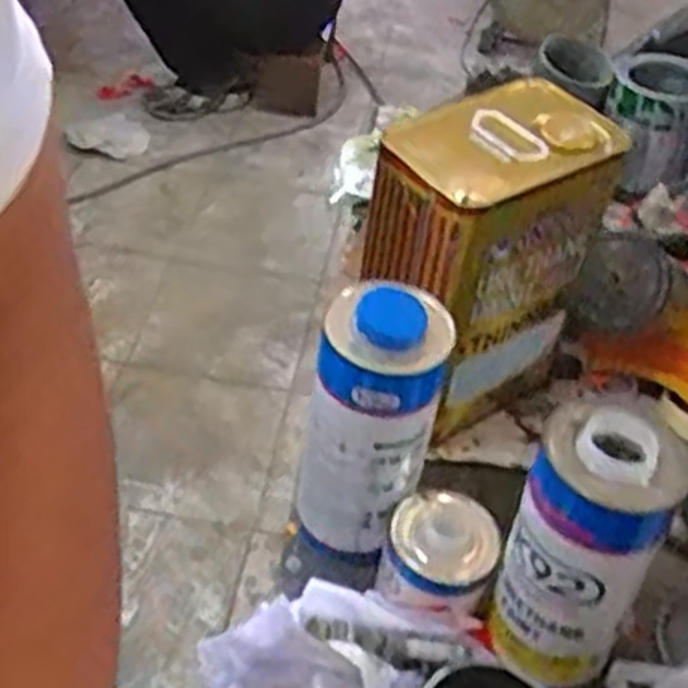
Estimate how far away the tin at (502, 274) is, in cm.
80.1
